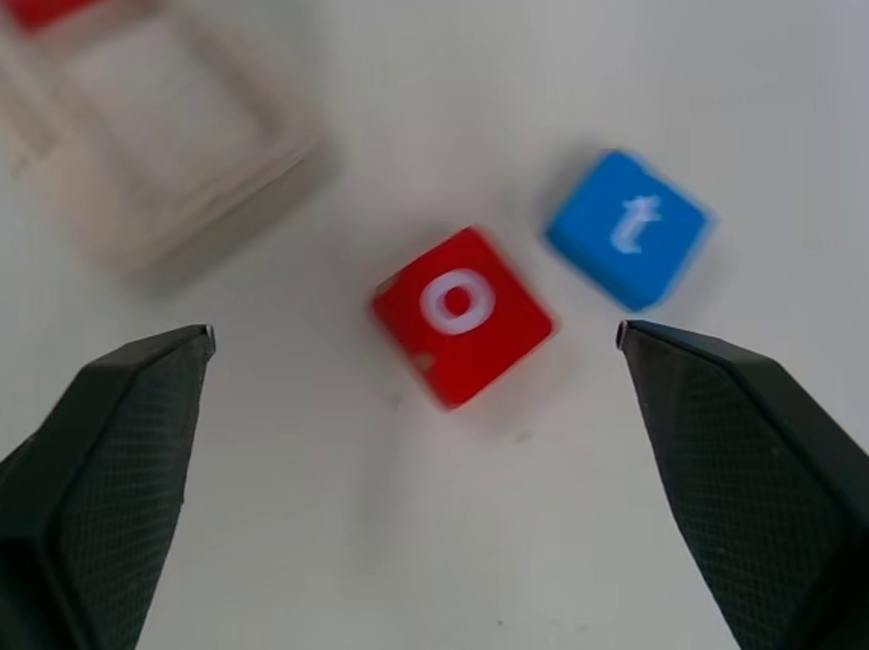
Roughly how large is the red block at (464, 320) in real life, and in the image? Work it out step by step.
True span ≈ 3.4 cm
Edge pixels: (418, 259), (504, 371)
Span in pixels = √((504 − 418)² + (371 − 259)²) = 141 px
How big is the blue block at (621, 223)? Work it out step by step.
True span ≈ 3.5 cm
Edge pixels: (578, 189), (682, 272)
Span in pixels = √((682 − 578)² + (272 − 189)²) = 133 px
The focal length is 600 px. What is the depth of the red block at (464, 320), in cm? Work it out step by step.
Distance from the camera = focal length × true span ÷ span in pixels = 600 × 3.4 ÷ 141 = 14.5 cm
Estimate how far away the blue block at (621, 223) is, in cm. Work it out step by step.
Distance from the camera = focal length × true span ÷ span in pixels = 600 × 3.5 ÷ 133 = 15.8 cm
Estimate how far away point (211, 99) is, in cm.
16.4
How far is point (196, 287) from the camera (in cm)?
15.0
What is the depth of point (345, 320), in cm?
15.0
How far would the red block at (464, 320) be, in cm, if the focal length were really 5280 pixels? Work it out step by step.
Distance from the camera = focal length × true span ÷ span in pixels = 5280 × 3.4 ÷ 141 = 127.3 cm
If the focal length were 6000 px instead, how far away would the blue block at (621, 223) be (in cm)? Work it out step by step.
Distance from the camera = focal length × true span ÷ span in pixels = 6000 × 3.5 ÷ 133 = 157.9 cm
